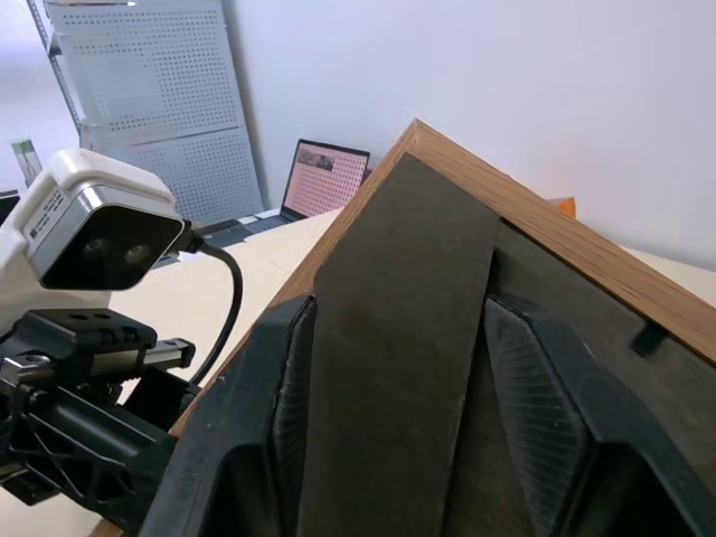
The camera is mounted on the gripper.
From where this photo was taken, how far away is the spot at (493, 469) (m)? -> Seen from the camera, the spot at (493, 469) lies at a depth of 0.096 m.
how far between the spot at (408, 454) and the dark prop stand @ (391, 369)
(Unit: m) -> The distance separating the spot at (408, 454) and the dark prop stand @ (391, 369) is roughly 0.019 m.
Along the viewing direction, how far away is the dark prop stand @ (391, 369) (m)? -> The distance between the lens and the dark prop stand @ (391, 369) is 0.103 m.
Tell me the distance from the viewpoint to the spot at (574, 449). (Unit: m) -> The z-distance from the camera to the spot at (574, 449) is 0.061 m.
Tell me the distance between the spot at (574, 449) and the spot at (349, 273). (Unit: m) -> The Euclidean distance from the spot at (574, 449) to the spot at (349, 273) measures 0.066 m.
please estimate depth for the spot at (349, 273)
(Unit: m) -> In this image, the depth of the spot at (349, 273) is roughly 0.114 m.
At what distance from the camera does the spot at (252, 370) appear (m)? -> Measured from the camera, the spot at (252, 370) is 0.069 m away.
